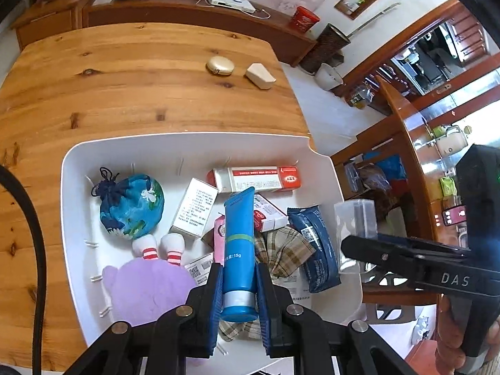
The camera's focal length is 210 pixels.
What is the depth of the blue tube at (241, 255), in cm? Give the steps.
Real span ≈ 1.7 cm
Endpoints: (224, 255), (254, 255)
Span in pixels = 254 − 224 = 30 px
Distance = focal length × real span / span in pixels = 210 × 1.7 / 30 = 11.9 cm
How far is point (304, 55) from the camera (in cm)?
137.4
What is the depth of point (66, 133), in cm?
20.2
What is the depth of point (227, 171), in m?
0.255
